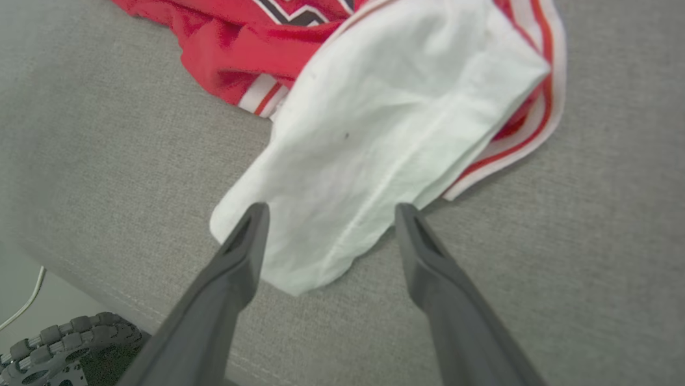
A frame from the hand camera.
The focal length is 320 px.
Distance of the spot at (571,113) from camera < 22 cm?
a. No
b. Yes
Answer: b. Yes
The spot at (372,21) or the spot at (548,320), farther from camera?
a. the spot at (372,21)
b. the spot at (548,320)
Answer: b. the spot at (548,320)
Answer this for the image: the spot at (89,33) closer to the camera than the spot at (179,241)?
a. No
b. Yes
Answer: a. No
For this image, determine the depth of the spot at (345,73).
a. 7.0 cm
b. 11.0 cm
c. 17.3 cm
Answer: b. 11.0 cm
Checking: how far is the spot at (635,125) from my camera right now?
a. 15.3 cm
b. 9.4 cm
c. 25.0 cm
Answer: a. 15.3 cm
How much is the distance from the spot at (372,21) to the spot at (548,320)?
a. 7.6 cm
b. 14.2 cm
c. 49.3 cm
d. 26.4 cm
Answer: b. 14.2 cm
